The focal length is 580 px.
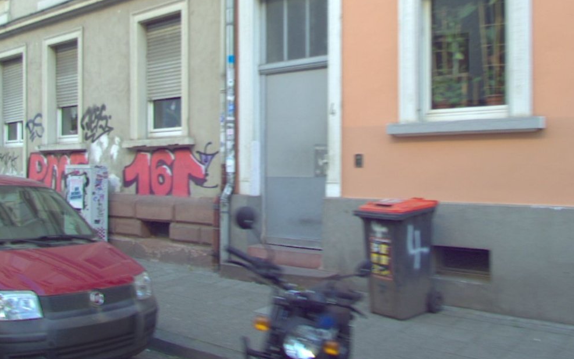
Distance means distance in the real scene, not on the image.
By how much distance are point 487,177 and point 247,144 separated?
123 inches

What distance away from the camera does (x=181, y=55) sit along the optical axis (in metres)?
8.60

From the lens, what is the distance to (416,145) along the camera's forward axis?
20.1ft

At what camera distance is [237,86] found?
25.0ft

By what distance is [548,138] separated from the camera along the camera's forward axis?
532 cm

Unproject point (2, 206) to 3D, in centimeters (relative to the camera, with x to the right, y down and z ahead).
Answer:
(-274, 26, 548)

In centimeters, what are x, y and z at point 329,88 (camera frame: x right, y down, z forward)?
(51, -108, 703)

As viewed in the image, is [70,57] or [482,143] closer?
[482,143]

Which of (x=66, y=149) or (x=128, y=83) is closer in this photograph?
(x=128, y=83)

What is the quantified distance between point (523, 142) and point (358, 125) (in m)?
1.76

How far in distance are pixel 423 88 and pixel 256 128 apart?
2.37 meters

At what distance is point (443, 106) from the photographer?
6.12 meters

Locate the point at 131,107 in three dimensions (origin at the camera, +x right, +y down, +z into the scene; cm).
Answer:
(-248, -111, 907)

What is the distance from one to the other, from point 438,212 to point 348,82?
1859mm

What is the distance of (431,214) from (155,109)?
515cm

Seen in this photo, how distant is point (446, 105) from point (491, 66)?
0.58 meters

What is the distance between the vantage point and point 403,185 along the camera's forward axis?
6230mm

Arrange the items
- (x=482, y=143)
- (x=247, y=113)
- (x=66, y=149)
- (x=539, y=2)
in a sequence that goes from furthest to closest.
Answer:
(x=66, y=149)
(x=247, y=113)
(x=482, y=143)
(x=539, y=2)

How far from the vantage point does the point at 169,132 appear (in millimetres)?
8845

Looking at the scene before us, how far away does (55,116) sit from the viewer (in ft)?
35.2

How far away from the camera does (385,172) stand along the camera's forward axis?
250 inches

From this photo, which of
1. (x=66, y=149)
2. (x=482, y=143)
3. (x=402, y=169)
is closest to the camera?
(x=482, y=143)

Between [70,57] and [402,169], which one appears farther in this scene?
[70,57]
